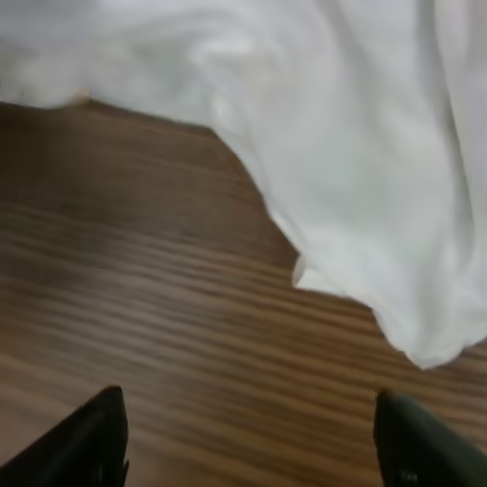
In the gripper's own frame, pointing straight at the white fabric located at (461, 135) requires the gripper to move up.
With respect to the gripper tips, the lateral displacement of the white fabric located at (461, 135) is 6cm right.
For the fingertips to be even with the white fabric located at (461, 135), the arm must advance 7cm.
